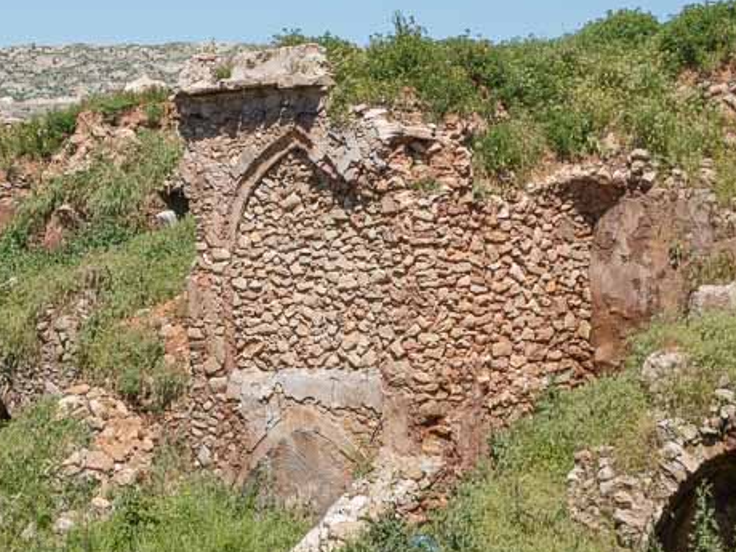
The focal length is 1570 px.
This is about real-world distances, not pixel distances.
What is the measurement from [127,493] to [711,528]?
17.4 feet

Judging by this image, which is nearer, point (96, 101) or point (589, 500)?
point (589, 500)

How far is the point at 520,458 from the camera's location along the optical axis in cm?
1360

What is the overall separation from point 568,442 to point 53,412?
6.05 metres

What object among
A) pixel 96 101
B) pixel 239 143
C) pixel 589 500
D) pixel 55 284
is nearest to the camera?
pixel 589 500

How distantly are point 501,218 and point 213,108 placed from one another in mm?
3214

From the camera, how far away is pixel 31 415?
56.0ft

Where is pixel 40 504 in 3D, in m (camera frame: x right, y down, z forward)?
(-3.21, 2.25, 15.18)

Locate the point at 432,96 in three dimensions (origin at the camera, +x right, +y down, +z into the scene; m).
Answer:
(0.57, -1.59, 13.97)

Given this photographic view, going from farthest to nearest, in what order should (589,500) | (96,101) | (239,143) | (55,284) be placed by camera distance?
(96,101) > (55,284) > (239,143) > (589,500)

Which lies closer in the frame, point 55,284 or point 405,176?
point 405,176

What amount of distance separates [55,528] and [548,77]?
632cm

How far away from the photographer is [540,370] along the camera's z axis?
1445cm

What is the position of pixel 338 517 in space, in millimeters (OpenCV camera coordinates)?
(-253, 2030, 13231)

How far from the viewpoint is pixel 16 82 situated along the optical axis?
68.2m

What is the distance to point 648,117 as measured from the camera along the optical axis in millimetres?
14869

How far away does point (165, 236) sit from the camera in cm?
1976

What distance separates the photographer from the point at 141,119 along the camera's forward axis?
2315 cm

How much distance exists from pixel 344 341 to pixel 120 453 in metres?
2.99

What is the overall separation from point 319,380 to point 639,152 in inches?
143

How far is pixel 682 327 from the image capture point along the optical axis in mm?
14092

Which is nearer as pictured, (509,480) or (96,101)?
(509,480)

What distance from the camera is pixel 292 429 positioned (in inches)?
574
